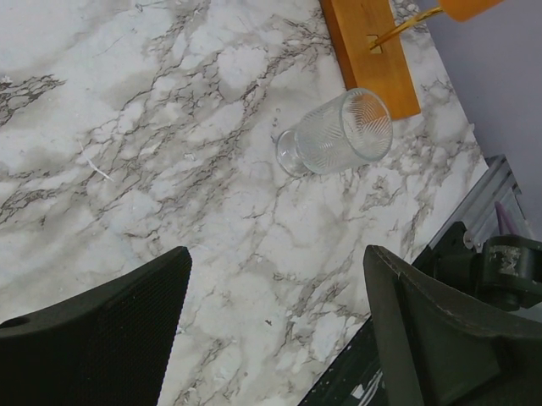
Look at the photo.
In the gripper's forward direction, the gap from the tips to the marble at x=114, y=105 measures 191 millimeters.
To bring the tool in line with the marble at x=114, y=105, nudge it left.
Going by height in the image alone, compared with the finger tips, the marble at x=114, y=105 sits higher.
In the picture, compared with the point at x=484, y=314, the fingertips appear higher.
